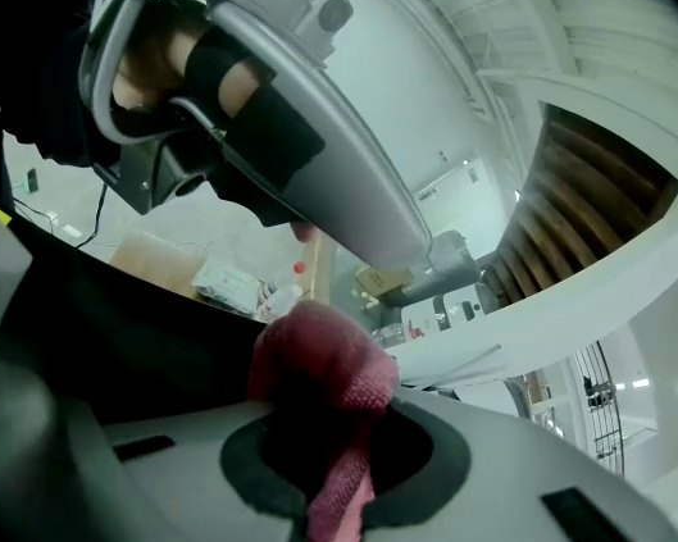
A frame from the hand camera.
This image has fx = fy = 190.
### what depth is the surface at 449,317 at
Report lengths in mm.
1468 millimetres

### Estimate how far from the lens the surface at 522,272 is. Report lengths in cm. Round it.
174 centimetres

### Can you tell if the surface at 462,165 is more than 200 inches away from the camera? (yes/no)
no

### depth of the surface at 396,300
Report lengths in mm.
2147 millimetres

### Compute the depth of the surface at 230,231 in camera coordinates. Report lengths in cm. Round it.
159 centimetres

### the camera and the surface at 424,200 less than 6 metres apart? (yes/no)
yes

